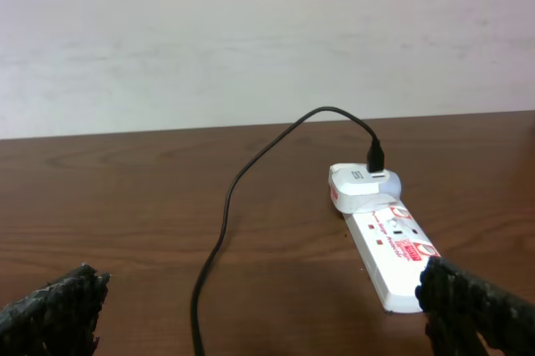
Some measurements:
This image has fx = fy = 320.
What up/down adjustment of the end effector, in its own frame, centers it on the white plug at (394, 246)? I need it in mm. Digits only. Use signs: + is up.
-105
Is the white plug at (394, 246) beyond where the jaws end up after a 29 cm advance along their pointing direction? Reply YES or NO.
NO
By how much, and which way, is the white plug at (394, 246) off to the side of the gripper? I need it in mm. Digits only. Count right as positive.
127
